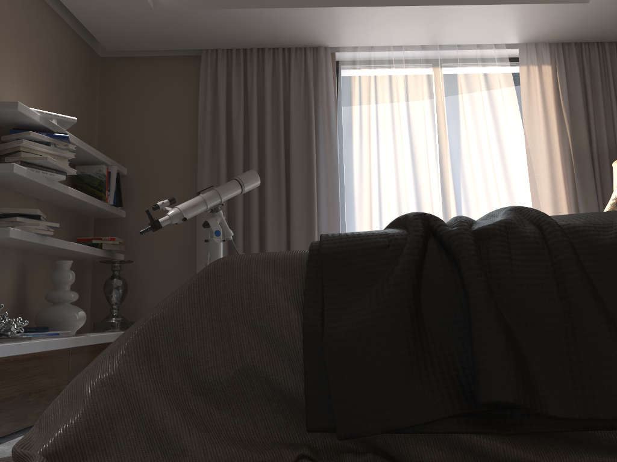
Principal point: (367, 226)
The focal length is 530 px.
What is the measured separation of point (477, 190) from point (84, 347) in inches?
110

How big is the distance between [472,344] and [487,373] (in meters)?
0.04

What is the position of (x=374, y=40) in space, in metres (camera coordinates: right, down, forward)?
(0.06, -1.41, 4.04)

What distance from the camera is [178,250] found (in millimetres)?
3930

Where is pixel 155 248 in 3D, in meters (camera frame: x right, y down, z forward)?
(-1.57, 0.17, 3.93)

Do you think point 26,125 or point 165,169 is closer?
point 26,125

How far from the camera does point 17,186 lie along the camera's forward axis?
2919mm

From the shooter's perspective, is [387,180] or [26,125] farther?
[387,180]

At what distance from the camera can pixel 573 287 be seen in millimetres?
590

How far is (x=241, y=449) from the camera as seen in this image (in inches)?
23.7

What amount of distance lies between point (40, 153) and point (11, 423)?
1.43 m

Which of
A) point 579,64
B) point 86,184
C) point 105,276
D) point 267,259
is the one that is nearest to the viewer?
point 267,259

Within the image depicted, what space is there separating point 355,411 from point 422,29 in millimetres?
3742

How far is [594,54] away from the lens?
13.8 ft

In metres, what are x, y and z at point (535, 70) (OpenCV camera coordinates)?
(1.34, -1.23, 4.18)

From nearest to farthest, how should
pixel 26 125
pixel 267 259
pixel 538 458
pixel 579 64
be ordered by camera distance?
pixel 538 458, pixel 267 259, pixel 26 125, pixel 579 64

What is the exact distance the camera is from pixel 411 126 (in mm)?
4047

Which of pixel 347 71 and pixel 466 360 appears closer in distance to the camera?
pixel 466 360

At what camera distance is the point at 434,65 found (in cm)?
413

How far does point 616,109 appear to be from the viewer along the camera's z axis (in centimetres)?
406

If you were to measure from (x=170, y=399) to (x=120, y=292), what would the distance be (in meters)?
3.30

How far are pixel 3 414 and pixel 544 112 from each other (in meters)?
3.83

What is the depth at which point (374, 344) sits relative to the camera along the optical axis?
0.59 m
